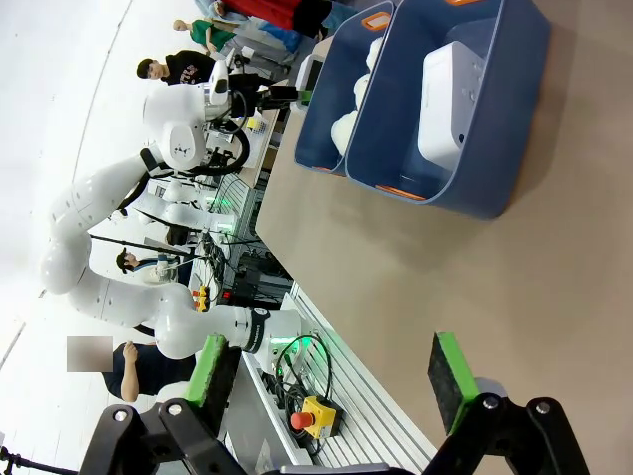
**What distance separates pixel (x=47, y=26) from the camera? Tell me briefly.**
Somewhere near 353cm.

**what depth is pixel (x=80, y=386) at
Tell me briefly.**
Estimated at 288cm.

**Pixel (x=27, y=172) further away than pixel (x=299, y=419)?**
yes

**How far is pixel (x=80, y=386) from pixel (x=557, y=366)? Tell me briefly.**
394cm

